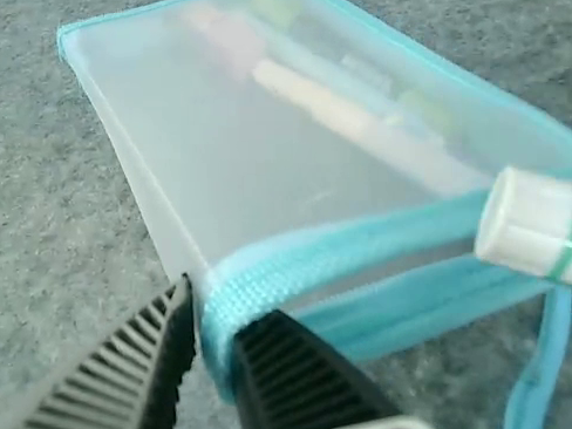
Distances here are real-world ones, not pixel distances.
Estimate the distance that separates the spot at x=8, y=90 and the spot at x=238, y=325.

It's about 23.0 cm.

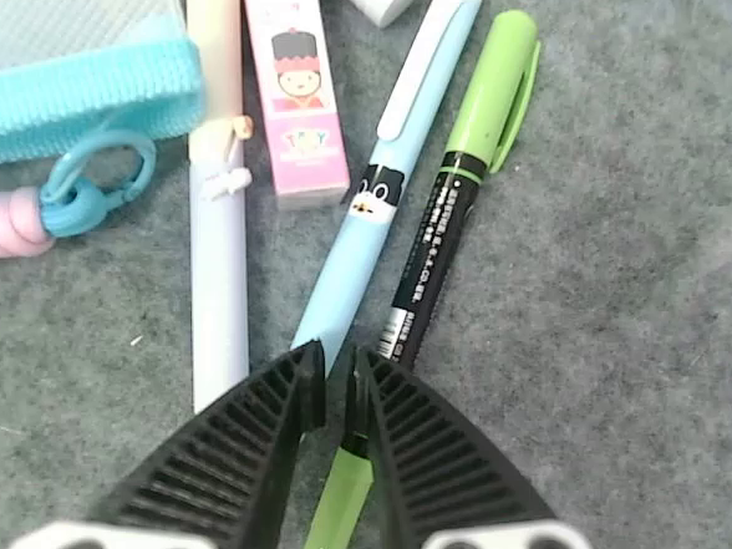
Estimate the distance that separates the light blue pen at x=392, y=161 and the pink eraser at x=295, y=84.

It's about 2.7 cm.

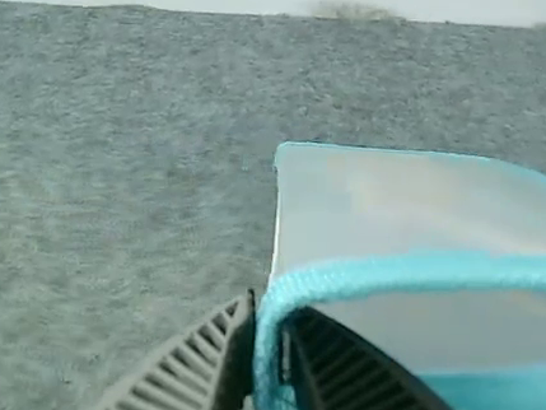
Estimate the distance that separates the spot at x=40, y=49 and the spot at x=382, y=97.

It's about 21.1 cm.

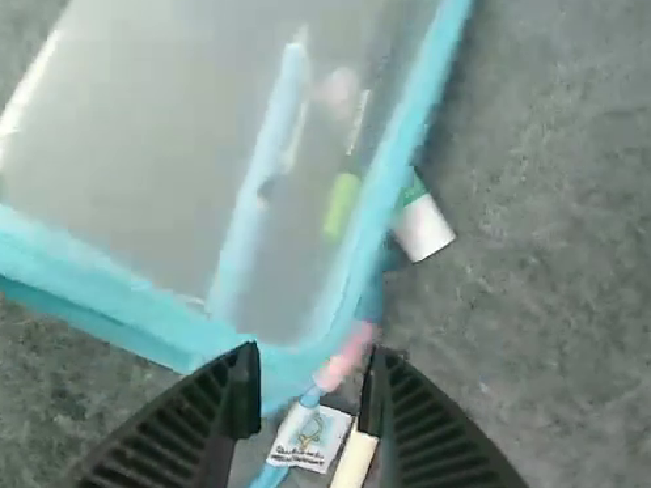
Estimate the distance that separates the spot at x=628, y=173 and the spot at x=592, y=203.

It's about 2.0 cm.

